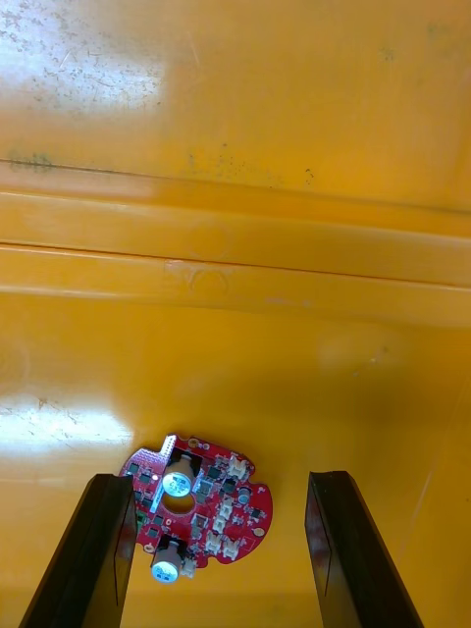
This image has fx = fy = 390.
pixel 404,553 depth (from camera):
10.2in
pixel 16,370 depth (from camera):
7.7in
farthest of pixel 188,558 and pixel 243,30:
pixel 188,558
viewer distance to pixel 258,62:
6.0in
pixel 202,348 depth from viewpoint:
7.7in
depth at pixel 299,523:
9.6in
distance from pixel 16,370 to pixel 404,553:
10.8in
